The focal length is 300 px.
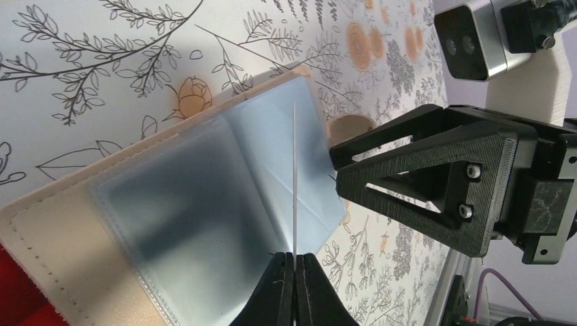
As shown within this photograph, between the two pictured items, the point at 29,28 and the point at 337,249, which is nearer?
the point at 29,28

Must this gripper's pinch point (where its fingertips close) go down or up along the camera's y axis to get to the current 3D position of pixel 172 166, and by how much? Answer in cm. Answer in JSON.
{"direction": "up", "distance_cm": 3.3}

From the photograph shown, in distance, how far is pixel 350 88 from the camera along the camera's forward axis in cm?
23.5

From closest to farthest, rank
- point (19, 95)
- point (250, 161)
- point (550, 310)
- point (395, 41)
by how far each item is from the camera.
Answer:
point (19, 95)
point (250, 161)
point (395, 41)
point (550, 310)

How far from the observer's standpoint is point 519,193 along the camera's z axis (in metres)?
0.135

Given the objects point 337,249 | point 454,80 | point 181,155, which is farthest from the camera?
point 454,80

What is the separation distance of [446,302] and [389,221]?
0.714 ft

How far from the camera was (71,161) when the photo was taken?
9.2cm

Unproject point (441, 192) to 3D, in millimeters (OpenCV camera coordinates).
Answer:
(96, 19, 186)

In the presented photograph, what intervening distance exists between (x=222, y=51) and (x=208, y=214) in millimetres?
77

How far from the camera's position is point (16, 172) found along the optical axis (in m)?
0.082

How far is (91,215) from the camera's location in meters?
0.088

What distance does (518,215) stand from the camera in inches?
5.39

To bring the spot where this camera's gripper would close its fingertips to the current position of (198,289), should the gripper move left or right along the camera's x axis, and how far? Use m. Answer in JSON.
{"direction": "left", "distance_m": 0.037}

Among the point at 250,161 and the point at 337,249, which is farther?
the point at 337,249

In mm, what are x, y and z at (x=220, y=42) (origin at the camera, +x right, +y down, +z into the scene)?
(-33, -57, 139)

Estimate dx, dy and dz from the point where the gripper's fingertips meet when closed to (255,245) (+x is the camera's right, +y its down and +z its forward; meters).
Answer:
(-0.018, 0.004, 0.041)

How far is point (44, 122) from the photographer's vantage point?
88mm

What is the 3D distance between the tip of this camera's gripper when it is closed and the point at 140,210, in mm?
55

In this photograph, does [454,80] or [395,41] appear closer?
[395,41]

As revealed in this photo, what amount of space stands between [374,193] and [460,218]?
0.043m

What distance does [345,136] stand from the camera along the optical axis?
218mm

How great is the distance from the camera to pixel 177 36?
12.2 cm

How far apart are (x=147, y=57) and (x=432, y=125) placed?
0.166 m

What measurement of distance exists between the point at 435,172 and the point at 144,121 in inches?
6.64

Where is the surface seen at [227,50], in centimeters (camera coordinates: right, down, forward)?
(-3.0, -5.4, 14.2)

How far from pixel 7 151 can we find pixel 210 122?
0.211ft
